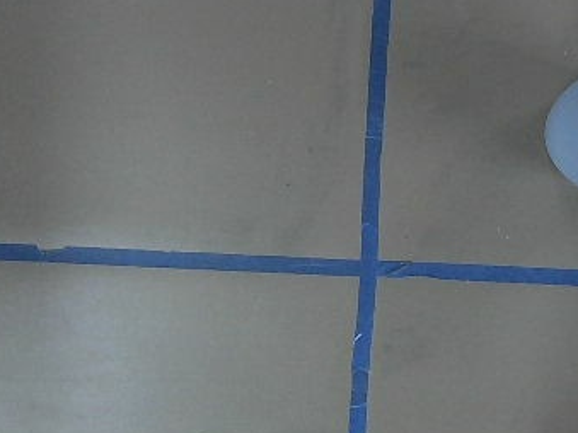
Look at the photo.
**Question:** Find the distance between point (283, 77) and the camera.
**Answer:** Estimated at 0.453 m.

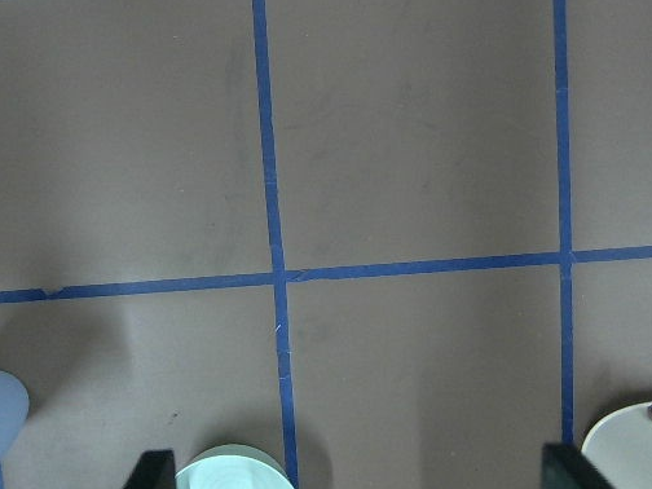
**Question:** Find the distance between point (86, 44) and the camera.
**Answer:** Estimated at 0.458 m.

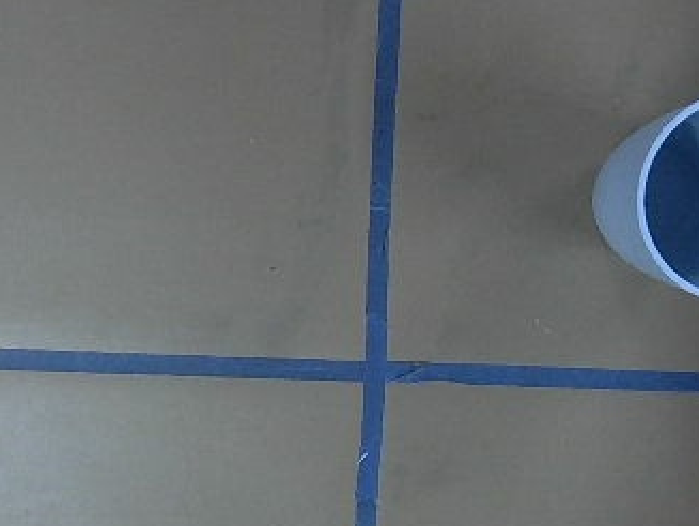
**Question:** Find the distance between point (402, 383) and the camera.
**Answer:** Estimated at 0.467 m.

